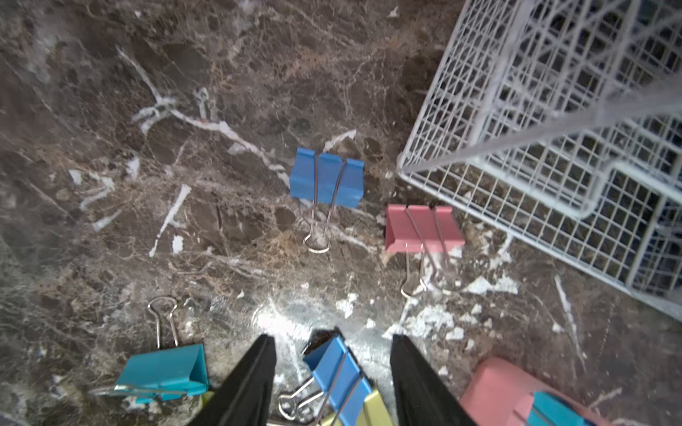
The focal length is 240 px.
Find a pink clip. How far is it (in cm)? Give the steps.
Pixel: (403, 240)
Edge pixels: (386, 228), (459, 229)
Size in the image = √((459 - 386)² + (229 - 228)²) = 73 px
Physical size ≈ 5.2 cm
Distance from the camera = focal length × physical size / size in the image = 240 × 5.2 / 73 = 17.1 cm
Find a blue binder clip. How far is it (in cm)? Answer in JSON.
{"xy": [339, 377], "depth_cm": 17.4}
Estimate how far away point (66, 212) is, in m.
0.17
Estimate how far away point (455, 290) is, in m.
0.19
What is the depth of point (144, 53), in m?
0.17
